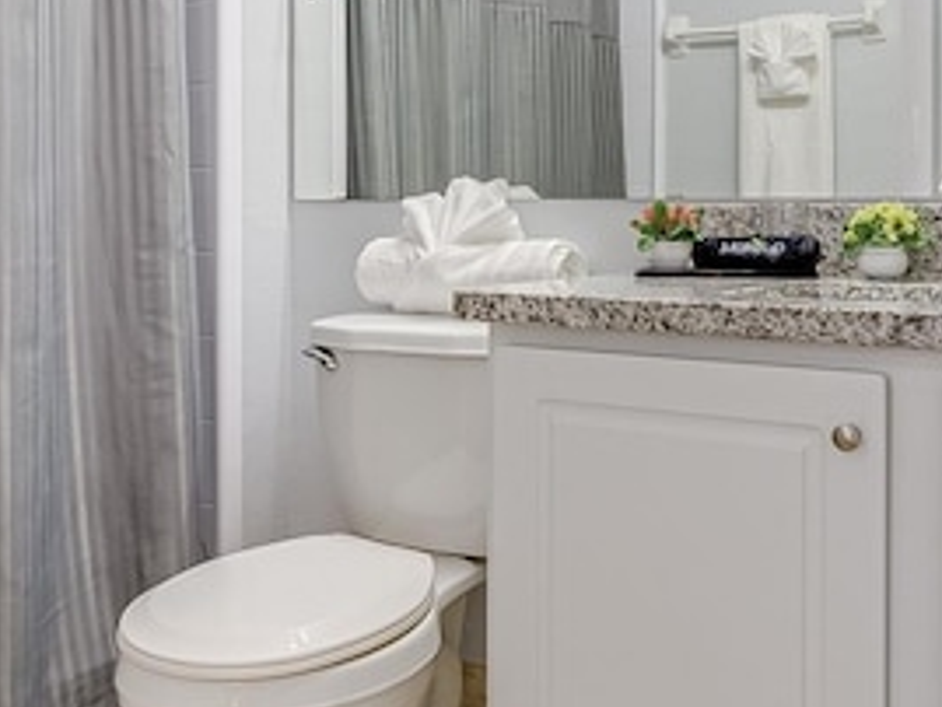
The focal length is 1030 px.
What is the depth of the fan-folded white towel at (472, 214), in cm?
174.0
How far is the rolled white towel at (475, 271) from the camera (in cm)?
167.0
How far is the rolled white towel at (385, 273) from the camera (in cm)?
176.8
